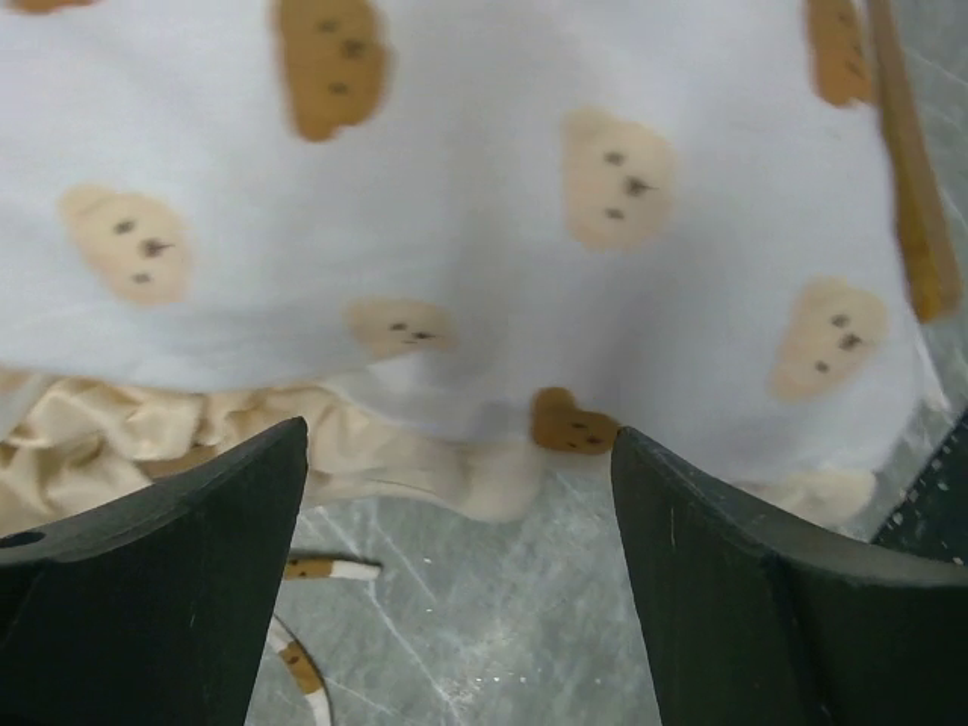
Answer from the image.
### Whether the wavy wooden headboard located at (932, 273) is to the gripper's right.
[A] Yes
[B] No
[A] Yes

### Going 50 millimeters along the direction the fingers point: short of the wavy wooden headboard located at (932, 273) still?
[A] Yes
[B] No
[A] Yes

